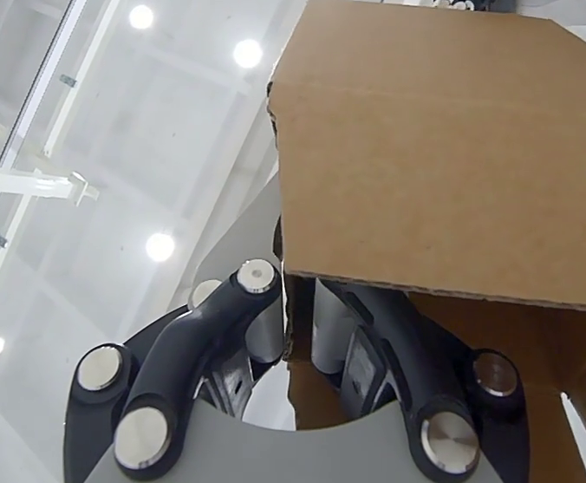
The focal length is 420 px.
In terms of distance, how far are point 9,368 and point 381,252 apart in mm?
5310

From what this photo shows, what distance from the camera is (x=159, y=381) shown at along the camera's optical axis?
7.6 cm

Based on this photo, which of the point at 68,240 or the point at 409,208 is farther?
the point at 68,240

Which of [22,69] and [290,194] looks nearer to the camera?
[290,194]

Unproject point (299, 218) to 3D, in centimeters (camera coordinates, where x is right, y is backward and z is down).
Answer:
(0.0, -6.5, -0.3)

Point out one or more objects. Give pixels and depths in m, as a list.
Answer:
- carton (479, 193): 0.066 m

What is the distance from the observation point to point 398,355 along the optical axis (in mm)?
76

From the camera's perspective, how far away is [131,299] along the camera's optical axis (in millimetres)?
4154

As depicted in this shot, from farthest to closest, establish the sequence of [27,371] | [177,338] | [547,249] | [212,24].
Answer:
[27,371] → [212,24] → [177,338] → [547,249]

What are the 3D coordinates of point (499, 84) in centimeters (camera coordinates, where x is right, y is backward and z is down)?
(4.4, -8.1, -3.3)

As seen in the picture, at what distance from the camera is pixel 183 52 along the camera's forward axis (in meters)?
3.745

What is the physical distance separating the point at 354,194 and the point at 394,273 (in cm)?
1.4

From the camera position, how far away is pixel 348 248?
63 mm

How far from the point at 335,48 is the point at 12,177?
3.605 metres

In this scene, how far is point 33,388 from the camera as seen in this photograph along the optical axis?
4.392 m

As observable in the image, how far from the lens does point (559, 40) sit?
0.099m

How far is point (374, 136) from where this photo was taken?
71mm

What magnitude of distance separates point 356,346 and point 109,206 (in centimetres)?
438.5
